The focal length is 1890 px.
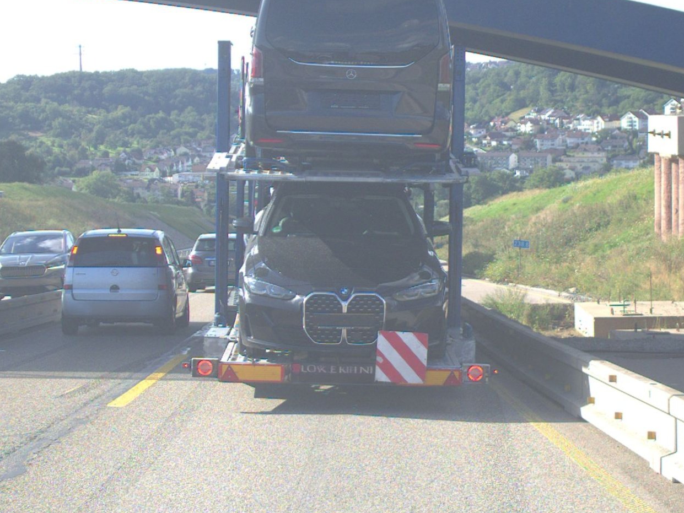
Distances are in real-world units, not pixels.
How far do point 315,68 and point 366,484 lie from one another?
546 cm

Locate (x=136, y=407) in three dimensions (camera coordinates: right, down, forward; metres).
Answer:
(-1.79, 1.30, 16.41)

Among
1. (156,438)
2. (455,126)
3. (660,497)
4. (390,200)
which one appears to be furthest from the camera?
(390,200)

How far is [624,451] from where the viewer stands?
43.9ft

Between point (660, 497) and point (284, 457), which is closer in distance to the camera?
point (660, 497)

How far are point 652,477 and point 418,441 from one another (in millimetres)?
2393

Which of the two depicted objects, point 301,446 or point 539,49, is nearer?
point 301,446

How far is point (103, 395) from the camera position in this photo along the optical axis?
1739 cm

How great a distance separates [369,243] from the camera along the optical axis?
16.3m

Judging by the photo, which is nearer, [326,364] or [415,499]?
[415,499]

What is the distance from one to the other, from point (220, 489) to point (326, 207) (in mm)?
5289

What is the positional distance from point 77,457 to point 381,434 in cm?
266

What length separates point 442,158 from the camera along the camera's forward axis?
17.1 m

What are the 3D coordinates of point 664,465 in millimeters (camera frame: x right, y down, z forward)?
(2113, 1359, 12383)

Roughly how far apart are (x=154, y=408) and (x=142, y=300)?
10.8 metres

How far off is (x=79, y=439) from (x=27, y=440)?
1.27 ft

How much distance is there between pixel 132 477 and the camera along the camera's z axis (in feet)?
38.7

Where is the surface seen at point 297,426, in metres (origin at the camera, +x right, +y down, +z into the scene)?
(-0.35, 1.34, 14.91)

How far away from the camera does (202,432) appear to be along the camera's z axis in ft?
47.3

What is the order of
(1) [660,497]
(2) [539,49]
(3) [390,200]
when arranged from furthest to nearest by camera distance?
(2) [539,49], (3) [390,200], (1) [660,497]

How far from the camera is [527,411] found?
640 inches

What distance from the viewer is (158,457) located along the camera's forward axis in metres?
12.8

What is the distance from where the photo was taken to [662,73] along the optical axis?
33.6 meters
